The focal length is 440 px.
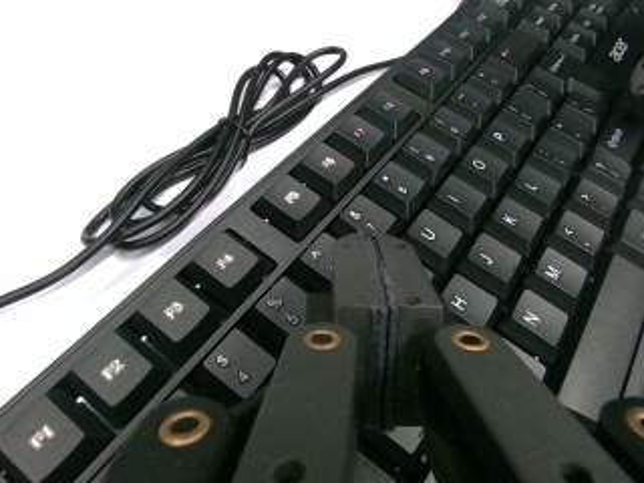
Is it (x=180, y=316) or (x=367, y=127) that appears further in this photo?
(x=367, y=127)

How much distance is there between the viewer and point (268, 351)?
0.111 m

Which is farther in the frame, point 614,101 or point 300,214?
point 614,101

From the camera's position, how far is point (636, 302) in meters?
0.131

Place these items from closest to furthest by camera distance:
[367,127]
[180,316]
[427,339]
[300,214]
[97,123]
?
1. [427,339]
2. [180,316]
3. [300,214]
4. [367,127]
5. [97,123]

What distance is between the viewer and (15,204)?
152mm

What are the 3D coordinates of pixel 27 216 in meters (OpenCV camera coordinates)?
(-0.100, -0.009, 0.149)

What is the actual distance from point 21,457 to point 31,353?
40 mm

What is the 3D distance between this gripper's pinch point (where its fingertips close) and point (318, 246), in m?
0.019

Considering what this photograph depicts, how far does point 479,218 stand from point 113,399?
0.117 metres

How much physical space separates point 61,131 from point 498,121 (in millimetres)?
170

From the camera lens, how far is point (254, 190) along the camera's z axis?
140 mm

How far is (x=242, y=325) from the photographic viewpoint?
0.381 ft

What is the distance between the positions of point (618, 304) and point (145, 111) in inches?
7.33

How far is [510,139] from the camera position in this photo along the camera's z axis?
162mm

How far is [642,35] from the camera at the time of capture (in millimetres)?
223

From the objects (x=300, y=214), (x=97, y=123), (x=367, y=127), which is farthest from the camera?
(x=97, y=123)

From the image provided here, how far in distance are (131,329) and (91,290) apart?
0.033m

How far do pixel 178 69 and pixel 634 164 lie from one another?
0.199m

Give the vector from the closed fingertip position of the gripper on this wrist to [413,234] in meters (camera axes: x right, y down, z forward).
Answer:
(0.016, -0.010, 0.020)

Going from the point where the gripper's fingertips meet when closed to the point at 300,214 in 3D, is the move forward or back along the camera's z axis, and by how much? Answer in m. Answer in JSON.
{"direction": "forward", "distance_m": 0.019}

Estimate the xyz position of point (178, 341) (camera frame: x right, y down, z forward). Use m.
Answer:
(-0.035, 0.024, 0.108)

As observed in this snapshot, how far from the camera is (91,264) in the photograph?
0.141m

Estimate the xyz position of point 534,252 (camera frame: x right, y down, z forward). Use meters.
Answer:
(0.069, 0.004, 0.141)

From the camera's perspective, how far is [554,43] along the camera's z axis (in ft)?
0.668

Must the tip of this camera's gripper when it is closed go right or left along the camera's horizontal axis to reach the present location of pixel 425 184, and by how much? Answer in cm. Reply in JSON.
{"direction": "right", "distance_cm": 2.3}

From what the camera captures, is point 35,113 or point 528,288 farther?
point 35,113
